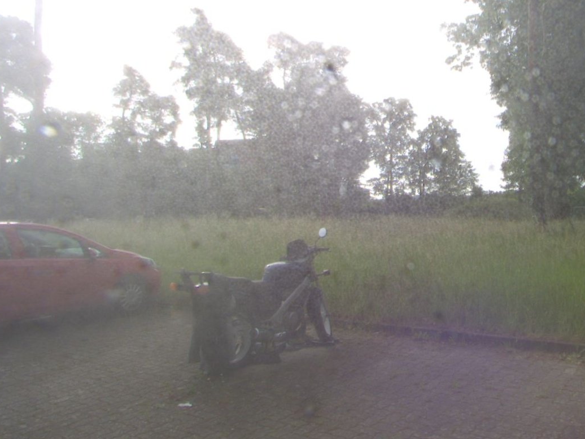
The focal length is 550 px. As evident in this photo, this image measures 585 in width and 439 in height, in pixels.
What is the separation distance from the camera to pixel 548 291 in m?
6.52

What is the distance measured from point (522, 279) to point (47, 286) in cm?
620

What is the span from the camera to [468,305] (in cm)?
663

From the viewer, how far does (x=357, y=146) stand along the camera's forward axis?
55363 millimetres

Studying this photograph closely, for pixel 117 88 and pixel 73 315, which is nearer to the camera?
pixel 73 315

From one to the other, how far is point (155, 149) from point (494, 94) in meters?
57.2

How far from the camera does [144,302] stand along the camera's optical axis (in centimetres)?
922

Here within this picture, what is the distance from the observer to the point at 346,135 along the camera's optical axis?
56.3 metres

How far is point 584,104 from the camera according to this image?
61.5 feet

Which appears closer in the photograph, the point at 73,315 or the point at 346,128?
the point at 73,315

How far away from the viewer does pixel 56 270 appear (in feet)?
26.9

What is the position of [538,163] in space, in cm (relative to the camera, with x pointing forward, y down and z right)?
(1919, -198, 904)

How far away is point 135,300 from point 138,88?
79.8 meters

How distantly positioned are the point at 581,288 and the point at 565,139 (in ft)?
50.1

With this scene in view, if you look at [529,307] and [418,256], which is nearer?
[529,307]

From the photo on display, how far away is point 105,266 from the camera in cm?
873

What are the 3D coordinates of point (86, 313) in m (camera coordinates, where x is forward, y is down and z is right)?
(9.41, 1.40, -3.14)

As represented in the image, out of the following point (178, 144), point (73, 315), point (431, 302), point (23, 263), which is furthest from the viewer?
point (178, 144)

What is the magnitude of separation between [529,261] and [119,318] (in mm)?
5982

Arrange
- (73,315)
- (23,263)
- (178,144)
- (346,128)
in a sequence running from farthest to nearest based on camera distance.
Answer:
1. (178,144)
2. (346,128)
3. (73,315)
4. (23,263)

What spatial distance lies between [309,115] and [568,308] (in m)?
58.2

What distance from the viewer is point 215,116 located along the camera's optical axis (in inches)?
2398

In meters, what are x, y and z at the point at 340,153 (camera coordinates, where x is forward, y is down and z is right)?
(56.07, -6.44, 4.93)
